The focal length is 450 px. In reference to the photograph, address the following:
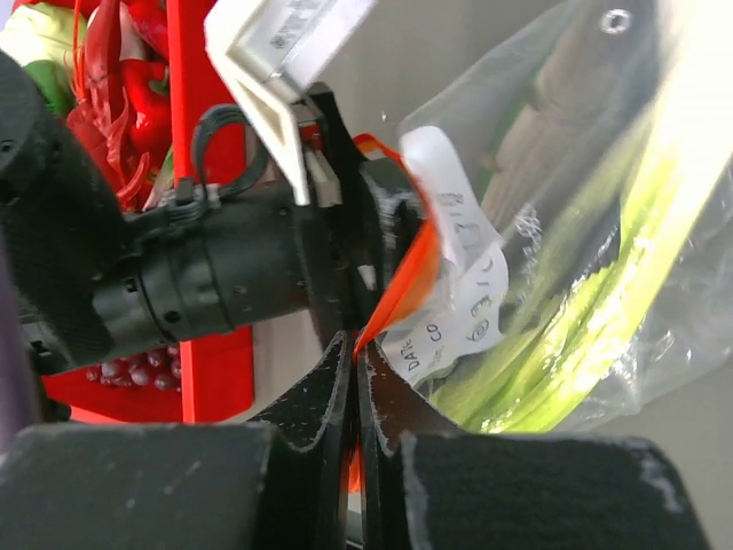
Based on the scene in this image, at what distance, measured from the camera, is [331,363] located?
0.364 ft

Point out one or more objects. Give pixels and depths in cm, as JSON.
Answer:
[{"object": "celery stalks", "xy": [550, 355], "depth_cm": 22.8}, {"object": "white label", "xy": [458, 287], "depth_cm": 17.2}]

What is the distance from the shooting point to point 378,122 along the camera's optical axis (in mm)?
324

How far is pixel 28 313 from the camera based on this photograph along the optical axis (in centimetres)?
14.4

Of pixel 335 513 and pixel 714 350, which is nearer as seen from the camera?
pixel 335 513

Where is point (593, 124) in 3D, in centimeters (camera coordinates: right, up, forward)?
(11.4, 7.7, 22.2)

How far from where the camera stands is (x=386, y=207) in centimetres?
13.6

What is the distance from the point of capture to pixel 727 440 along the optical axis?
8.71 inches

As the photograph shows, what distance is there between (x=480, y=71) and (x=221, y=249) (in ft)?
0.671

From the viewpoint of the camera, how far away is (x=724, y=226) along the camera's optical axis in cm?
21.8

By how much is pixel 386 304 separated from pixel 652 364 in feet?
0.577

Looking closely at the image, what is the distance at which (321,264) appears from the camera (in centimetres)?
15.9

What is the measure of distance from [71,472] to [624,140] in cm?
24.4

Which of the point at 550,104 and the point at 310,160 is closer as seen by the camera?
the point at 310,160

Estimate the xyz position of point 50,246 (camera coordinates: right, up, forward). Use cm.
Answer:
(-9.9, 1.0, 13.9)

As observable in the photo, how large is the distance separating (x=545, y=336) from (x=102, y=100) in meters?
0.373

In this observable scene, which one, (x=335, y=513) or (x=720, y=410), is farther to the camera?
(x=720, y=410)

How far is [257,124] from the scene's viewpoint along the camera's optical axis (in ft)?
0.439
